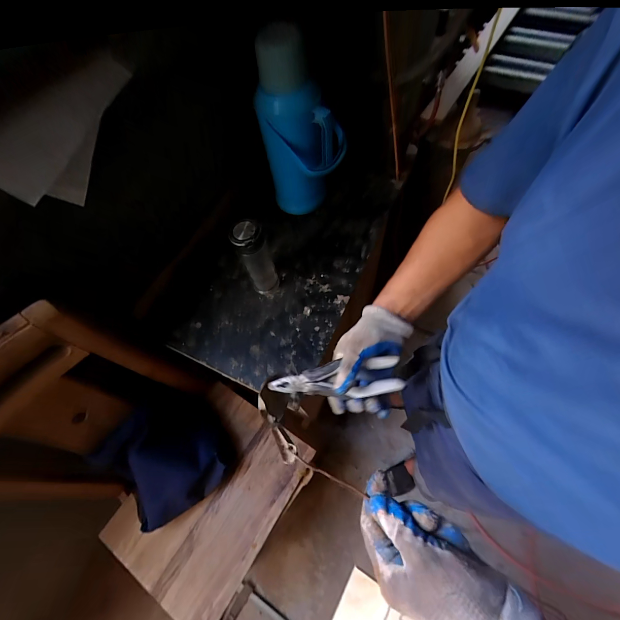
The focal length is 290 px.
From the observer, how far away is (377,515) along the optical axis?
0.958 ft

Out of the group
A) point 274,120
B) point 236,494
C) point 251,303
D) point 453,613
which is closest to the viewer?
point 453,613

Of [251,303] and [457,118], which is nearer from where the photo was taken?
[251,303]

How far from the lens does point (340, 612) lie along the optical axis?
430 mm

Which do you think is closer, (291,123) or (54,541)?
(291,123)

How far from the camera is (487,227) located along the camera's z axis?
389 mm

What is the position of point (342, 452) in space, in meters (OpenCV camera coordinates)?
(0.134, 0.584, 1.189)

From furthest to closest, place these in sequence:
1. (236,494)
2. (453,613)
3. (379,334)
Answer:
(236,494) → (379,334) → (453,613)

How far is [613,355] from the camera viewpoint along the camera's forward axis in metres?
0.186

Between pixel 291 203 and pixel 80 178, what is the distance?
0.449 metres

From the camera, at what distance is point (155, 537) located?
77.5cm

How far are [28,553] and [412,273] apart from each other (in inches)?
51.48

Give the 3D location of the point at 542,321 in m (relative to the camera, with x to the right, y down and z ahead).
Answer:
(0.182, 0.009, 0.227)

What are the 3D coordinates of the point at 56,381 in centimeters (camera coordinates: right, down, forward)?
(-47.6, 13.4, 54.6)

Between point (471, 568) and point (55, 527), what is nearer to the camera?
point (471, 568)

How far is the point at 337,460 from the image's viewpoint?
1.180m

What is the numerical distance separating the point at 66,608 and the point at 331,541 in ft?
2.819

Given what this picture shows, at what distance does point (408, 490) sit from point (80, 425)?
108.4 centimetres

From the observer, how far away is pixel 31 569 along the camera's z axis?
0.851m

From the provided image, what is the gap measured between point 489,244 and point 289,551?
1210 mm

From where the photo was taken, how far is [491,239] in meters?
0.396

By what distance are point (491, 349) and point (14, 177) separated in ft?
2.298

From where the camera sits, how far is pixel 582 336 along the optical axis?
20.0 centimetres
